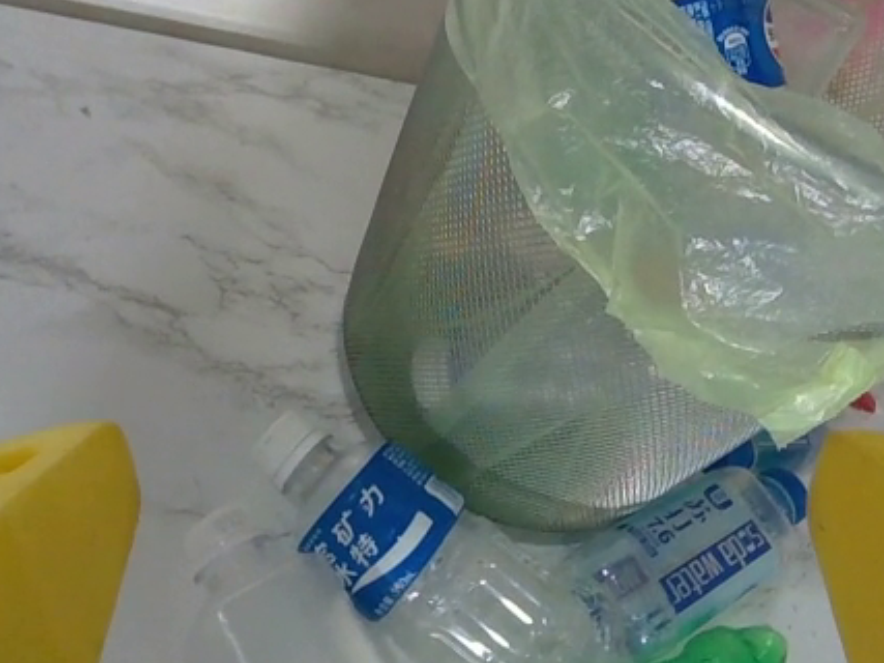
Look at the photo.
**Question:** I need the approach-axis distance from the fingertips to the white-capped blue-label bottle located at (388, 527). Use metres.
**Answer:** 0.155 m

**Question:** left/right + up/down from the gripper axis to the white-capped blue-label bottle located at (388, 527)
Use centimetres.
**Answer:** left: 3.5 cm and down: 19.9 cm

